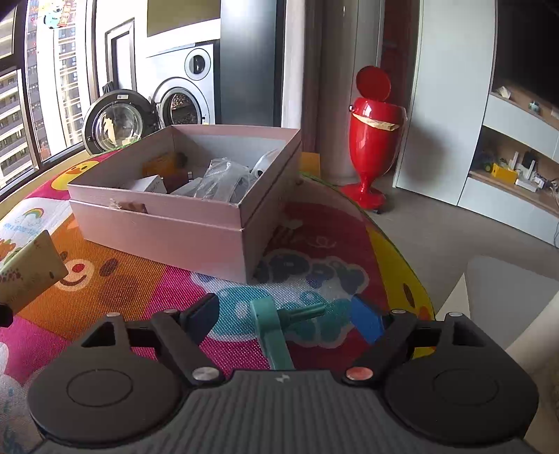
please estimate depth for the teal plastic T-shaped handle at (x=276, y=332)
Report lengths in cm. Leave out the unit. 12
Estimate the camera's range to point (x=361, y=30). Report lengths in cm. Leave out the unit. 94
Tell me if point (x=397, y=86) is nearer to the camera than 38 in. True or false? False.
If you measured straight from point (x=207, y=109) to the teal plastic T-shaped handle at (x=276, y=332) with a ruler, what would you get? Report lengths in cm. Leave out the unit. 138
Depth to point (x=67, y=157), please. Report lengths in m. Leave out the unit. 1.51
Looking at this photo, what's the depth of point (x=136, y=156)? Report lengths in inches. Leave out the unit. 11
